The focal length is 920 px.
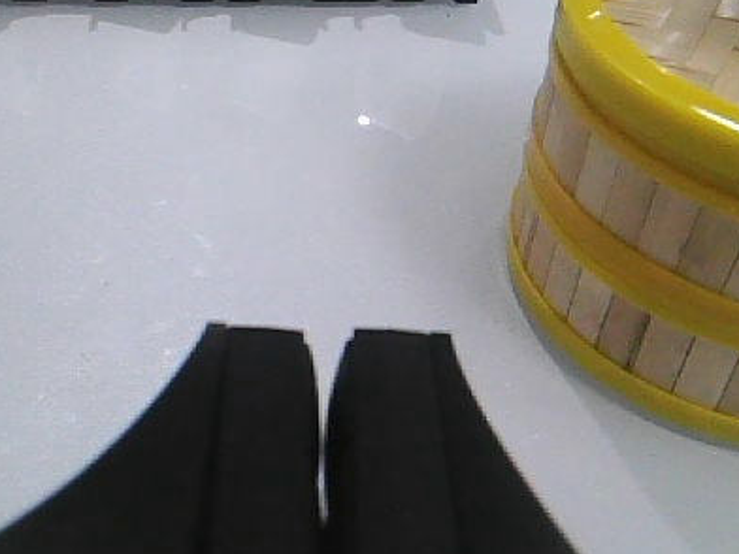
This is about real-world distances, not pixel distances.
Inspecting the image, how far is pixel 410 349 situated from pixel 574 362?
342mm

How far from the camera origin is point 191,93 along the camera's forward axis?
572mm

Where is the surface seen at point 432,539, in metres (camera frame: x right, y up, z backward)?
(0.005, -0.022, -0.080)

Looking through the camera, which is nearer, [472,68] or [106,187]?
[106,187]

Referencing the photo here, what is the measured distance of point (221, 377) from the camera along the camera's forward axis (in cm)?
10.1

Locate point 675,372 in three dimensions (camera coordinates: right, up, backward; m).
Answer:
(0.127, -0.039, -0.400)

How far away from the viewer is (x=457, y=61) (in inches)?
24.29

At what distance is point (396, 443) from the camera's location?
3.63 inches

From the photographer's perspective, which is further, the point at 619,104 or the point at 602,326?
the point at 602,326

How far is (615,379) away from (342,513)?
1.165ft

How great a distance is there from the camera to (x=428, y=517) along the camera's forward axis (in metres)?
0.083

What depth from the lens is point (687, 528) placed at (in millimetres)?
384

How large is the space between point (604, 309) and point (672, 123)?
99 millimetres

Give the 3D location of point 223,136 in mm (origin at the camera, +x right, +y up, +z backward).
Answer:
(-87, 84, -543)

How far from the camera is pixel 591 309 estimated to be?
1.359 feet

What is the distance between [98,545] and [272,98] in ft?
1.702

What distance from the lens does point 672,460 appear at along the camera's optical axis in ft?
1.333

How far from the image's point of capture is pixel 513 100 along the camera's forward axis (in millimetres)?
587

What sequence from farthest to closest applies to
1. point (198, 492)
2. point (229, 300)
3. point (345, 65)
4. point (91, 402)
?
1. point (345, 65)
2. point (229, 300)
3. point (91, 402)
4. point (198, 492)

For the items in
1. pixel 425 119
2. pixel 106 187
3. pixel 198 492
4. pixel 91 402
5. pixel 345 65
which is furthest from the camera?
pixel 345 65

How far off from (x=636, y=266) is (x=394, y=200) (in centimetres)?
16.5

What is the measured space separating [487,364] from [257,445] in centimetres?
35.2
